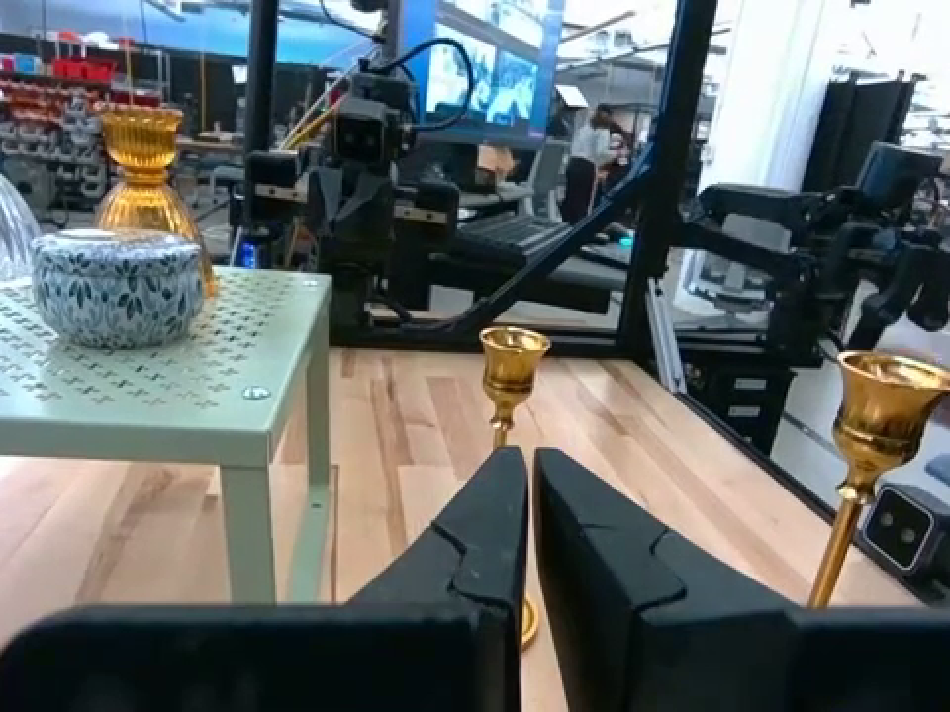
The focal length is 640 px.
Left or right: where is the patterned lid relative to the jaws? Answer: Left.
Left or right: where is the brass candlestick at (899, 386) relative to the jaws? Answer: Right.
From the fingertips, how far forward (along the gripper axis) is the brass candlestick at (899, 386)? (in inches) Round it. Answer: Around 3 inches.
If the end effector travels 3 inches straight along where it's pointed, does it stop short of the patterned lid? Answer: Yes.
